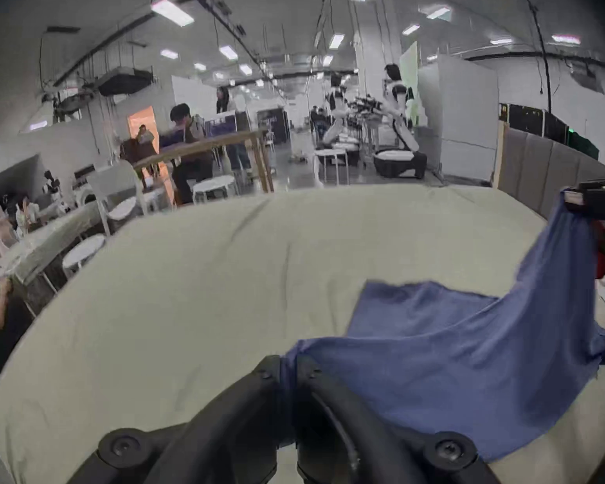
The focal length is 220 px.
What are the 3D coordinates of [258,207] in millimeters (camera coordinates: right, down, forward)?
(-158, -125, 792)

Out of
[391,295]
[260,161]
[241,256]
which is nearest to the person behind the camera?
[391,295]

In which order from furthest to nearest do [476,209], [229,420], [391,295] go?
[476,209], [391,295], [229,420]

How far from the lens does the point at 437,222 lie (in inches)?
23.42

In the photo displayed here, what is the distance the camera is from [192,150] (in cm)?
164.0

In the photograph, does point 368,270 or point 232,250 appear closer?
point 368,270

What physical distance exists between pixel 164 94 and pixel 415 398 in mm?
7351

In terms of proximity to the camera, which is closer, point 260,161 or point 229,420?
point 229,420

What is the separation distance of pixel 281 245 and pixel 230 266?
13.5 centimetres

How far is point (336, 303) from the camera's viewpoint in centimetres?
36.6

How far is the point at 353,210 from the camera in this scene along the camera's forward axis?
701 millimetres

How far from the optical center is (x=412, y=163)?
2.574 meters

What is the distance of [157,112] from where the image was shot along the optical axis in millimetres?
4801

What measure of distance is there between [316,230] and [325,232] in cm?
2.7

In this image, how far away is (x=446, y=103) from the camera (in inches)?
87.35

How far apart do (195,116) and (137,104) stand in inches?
199.99

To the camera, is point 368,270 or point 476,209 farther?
point 476,209

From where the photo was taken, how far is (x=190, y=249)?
0.577 metres

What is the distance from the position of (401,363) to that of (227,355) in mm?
243

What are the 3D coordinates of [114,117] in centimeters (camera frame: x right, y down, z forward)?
(-568.6, -414.2, 458.5)

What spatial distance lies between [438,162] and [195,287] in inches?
134.77

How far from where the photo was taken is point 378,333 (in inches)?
11.71

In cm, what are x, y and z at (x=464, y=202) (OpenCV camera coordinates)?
(63.9, -16.8, 73.0)
